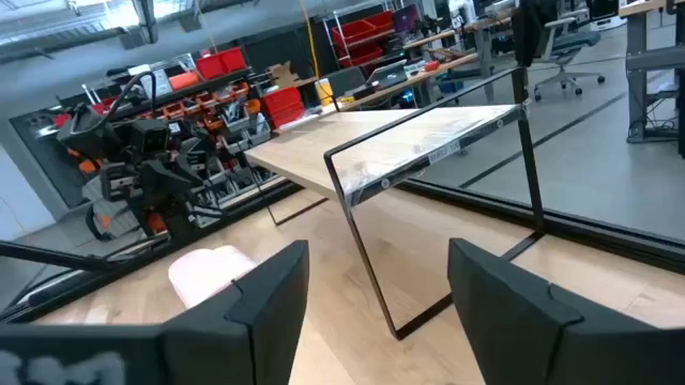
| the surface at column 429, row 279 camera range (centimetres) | 38.3 |
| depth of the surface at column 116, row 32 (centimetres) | 443.9 |
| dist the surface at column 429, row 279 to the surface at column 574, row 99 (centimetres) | 380.4 |
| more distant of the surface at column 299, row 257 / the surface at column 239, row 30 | surface at column 239, row 30 |
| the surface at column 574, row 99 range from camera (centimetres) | 334.9 |
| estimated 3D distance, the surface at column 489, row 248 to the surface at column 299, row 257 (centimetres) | 35.6 |
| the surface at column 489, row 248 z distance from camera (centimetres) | 39.4 |
